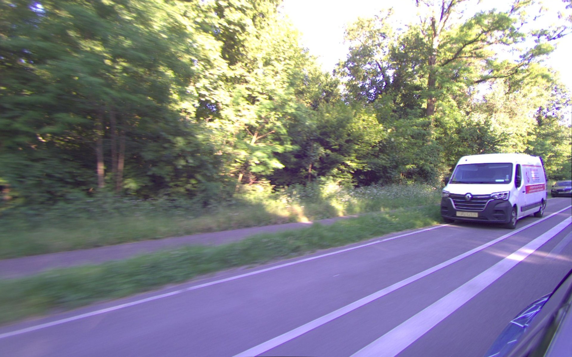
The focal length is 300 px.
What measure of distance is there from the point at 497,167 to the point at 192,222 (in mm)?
10681

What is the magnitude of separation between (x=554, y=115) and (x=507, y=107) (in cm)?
2179

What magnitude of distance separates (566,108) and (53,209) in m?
70.4

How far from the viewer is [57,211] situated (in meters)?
7.80

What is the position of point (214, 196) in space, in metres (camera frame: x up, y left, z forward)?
(-0.76, 2.51, 11.07)

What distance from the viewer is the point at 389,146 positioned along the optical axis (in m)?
16.9

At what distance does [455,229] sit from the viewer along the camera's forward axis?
28.5 feet

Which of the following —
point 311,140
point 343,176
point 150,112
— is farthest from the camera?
point 343,176

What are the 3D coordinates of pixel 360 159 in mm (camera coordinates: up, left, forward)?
(787, -4117, 15564)

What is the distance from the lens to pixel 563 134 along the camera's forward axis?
48.2 meters

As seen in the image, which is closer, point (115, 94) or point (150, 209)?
point (115, 94)

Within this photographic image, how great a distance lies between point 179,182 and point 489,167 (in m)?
11.2

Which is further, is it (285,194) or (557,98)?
(557,98)

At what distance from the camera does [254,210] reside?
9.94 meters

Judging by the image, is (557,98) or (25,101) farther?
(557,98)

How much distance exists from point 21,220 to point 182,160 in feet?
14.0

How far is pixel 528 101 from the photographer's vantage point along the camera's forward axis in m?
37.7

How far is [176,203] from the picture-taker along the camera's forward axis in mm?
10346

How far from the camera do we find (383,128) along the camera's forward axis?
17515mm

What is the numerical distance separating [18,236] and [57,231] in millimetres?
743

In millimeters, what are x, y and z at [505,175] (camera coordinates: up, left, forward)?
(-12, -7791, 10313)

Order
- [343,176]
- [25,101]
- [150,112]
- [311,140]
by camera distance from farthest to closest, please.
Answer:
1. [343,176]
2. [311,140]
3. [150,112]
4. [25,101]

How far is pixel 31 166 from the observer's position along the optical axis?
8.14 m
